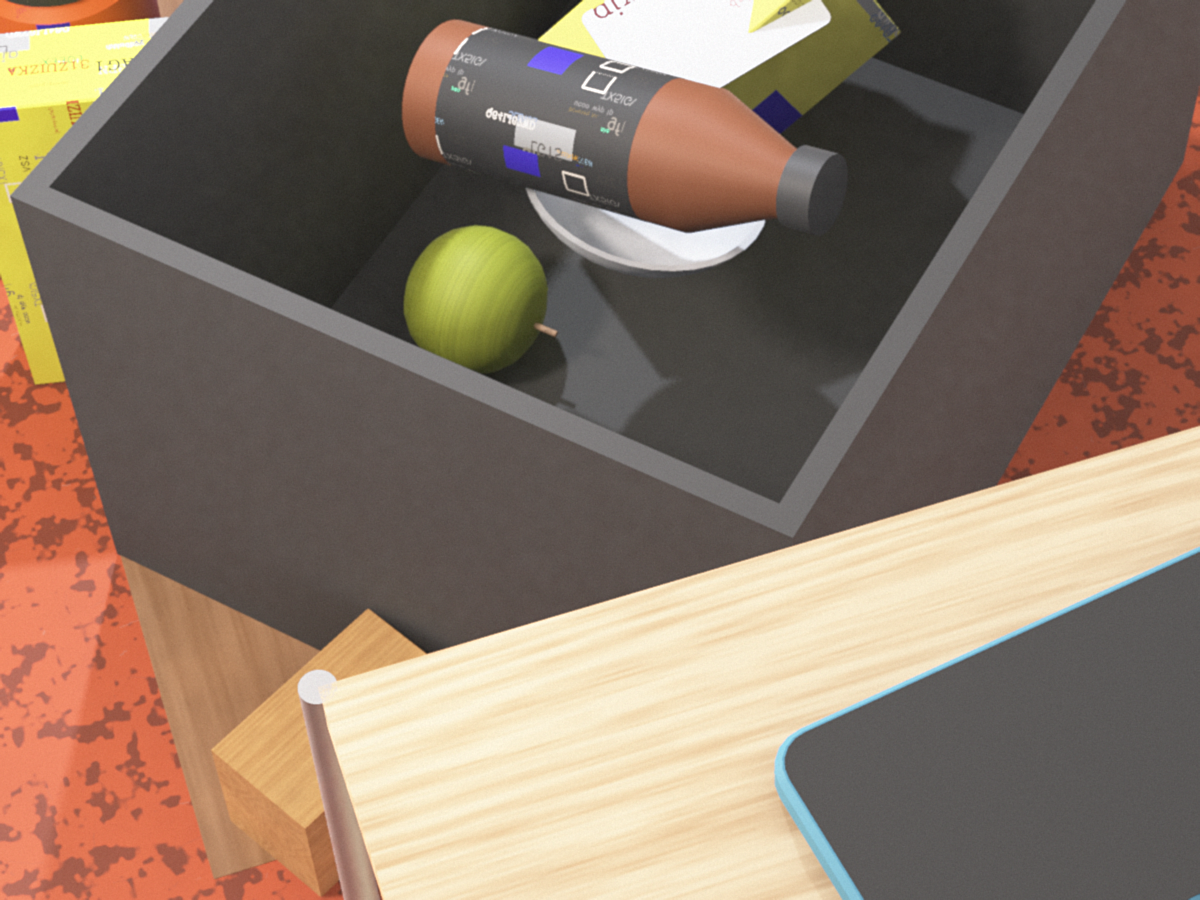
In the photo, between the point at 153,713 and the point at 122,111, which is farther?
the point at 153,713

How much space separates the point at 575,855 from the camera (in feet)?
1.899

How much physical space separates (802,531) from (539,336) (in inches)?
13.34

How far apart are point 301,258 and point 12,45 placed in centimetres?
15.4

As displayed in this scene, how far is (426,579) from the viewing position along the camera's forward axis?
100.3cm

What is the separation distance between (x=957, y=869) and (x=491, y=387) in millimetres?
362

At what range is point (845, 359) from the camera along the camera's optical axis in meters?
1.171

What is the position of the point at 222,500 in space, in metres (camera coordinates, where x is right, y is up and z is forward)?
(-0.142, -0.019, 1.040)

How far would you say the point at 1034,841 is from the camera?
1.865 feet

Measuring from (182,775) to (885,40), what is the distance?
417 mm

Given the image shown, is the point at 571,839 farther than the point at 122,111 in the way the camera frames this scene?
No

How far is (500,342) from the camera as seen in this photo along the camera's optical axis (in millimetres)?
1134

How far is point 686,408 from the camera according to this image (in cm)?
115.8

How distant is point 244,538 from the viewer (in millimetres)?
1055

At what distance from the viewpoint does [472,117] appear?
1029 mm

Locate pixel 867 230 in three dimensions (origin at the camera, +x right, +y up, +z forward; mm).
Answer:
(117, 96, 1213)

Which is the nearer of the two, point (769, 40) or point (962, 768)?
point (962, 768)
